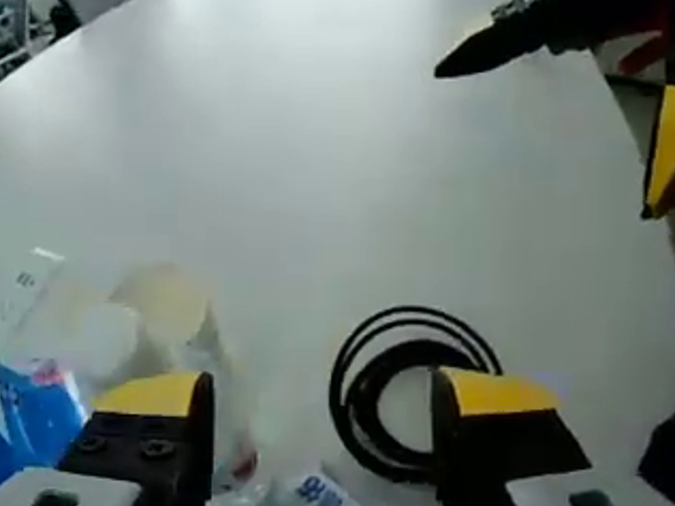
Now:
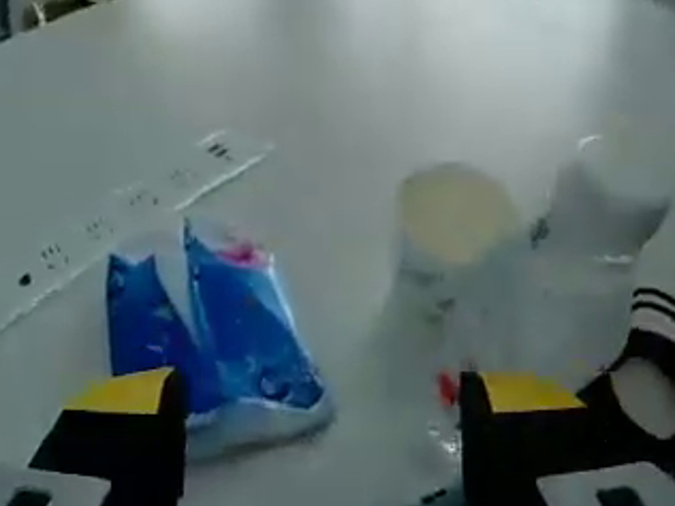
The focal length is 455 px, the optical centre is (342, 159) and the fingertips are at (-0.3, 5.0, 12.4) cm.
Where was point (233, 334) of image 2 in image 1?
[48, 445]
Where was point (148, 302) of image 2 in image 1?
out of view
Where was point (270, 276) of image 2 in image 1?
[68, 389]
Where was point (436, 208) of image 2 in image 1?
[164, 297]
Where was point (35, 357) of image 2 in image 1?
out of view
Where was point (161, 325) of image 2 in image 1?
[8, 449]
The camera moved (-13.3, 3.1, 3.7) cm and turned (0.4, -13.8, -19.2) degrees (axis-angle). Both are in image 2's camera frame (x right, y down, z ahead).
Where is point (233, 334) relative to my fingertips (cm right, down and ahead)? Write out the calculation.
Same point in image 1: (48, 445)
Lens distortion: too large to triangulate
Estimated depth ≈ 22.3 cm
Right of the camera ≈ -5.7 cm
Down from the camera ≈ 9.2 cm
From the fingertips = (right, down, depth) - fingertips = (-5.7, 9.2, 22.3) - (-0.3, 5.0, 12.4) = (-5.4, 4.2, 9.9) cm
Between the fingers? no
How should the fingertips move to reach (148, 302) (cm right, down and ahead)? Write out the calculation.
Same point in image 1: out of view, so can't triangulate
Estimated depth ≈ 23.8 cm
Right of the camera ≈ -11.3 cm
Down from the camera ≈ 8.3 cm
From the fingertips = (right, down, depth) - fingertips = (-11.3, 8.3, 23.8) - (-0.3, 5.0, 12.4) = (-11.0, 3.3, 11.4) cm
Between the fingers? no
